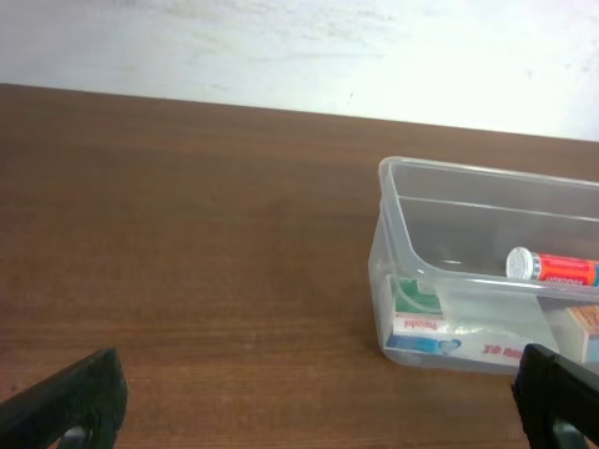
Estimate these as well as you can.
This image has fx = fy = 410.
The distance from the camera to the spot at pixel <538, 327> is 10.2 inches.
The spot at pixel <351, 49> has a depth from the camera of 21.9 inches.
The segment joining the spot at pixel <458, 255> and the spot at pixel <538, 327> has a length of 4.4 inches.
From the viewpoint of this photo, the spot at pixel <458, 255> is 14.2 inches away.
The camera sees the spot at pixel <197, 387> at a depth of 10.1 inches.
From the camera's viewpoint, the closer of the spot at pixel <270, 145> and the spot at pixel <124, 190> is the spot at pixel <124, 190>.
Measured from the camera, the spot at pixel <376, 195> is 17.8 inches away.
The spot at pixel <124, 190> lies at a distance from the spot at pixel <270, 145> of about 7.3 inches.
